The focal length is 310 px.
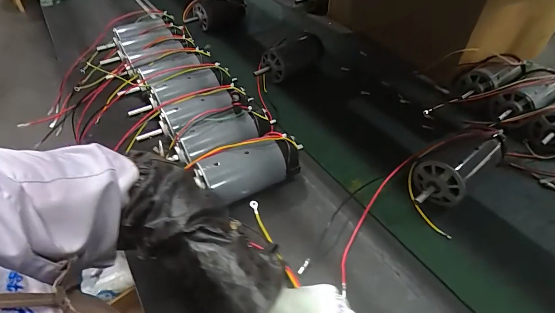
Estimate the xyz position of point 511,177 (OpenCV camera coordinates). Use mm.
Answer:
(407, 36, 534)

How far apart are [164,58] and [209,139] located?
0.291 meters

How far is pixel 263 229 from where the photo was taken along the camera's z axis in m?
0.453

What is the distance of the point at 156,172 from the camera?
335 millimetres

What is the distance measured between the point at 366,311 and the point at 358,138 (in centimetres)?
35.7

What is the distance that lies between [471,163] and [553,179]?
168mm

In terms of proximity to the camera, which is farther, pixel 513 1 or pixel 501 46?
pixel 501 46

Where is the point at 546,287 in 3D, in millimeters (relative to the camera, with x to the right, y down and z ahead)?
(365, 177, 416)

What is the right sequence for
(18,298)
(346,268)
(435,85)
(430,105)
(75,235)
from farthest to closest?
(435,85) > (430,105) > (346,268) > (75,235) > (18,298)

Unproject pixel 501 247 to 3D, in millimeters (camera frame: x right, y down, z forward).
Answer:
(325, 132, 445)

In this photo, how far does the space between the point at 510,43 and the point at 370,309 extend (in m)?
0.741

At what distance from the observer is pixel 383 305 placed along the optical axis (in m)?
0.387

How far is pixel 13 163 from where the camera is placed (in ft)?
0.760

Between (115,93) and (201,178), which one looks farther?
(115,93)

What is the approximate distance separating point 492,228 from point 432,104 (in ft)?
1.085

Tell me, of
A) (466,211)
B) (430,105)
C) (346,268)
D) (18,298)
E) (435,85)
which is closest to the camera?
(18,298)

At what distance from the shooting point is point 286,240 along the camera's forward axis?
0.449 metres

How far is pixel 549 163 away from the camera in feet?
1.901

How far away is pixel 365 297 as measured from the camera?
39.2 cm

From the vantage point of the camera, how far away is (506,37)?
71.6 centimetres

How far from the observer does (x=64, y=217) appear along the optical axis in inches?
9.30

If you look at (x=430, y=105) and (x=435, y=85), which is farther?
(x=435, y=85)

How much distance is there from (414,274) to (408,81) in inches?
19.95
